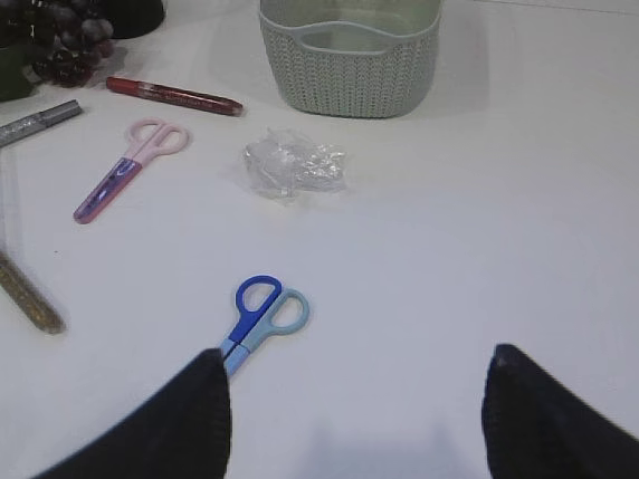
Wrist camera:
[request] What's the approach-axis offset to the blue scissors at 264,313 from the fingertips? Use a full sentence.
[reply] Depth-wise, along the approach, the blue scissors at 264,313 lie in front of the fingers by 224 mm.
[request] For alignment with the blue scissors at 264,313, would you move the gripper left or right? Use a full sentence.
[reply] Horizontally, the blue scissors at 264,313 are offset from the gripper to the left.
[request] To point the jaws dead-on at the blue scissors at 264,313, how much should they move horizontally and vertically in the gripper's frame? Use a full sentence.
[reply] To center the blue scissors at 264,313 on the tool axis, the gripper moves 58 mm to the left and 123 mm down.
